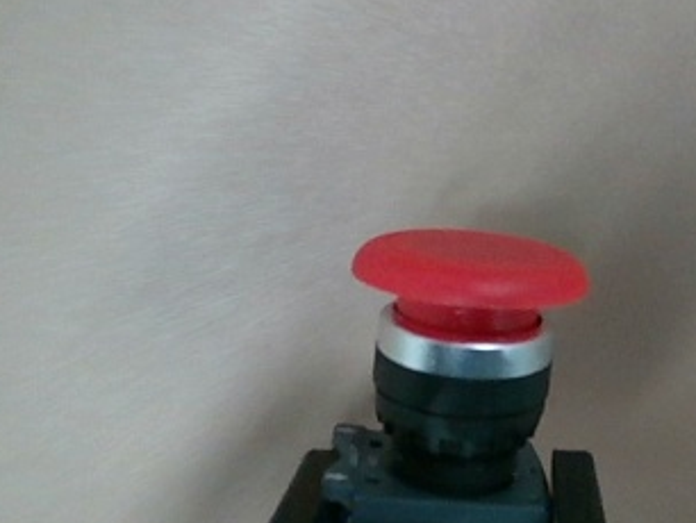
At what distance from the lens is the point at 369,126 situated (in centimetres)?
20.0

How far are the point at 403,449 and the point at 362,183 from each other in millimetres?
75

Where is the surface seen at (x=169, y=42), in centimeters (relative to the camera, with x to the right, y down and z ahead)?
(-3.9, -4.9, 20.1)

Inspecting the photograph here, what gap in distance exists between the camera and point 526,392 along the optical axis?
0.138 metres

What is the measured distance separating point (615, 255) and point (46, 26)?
13.7 centimetres

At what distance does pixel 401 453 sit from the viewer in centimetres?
14.4

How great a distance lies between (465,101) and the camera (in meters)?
0.198

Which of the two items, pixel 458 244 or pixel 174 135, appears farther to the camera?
pixel 174 135

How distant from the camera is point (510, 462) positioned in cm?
14.3

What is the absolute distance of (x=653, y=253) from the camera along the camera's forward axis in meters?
0.199

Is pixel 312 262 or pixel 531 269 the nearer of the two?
pixel 531 269

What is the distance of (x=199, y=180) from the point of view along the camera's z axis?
0.204 m

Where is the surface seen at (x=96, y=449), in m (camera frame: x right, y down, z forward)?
(-0.054, 0.041, 0.212)

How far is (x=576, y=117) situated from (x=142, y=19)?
10.0 cm

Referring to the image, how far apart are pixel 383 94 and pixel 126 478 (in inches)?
4.06

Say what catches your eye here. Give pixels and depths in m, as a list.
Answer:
- red button (467, 274): 0.135 m

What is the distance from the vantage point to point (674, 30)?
7.60 inches
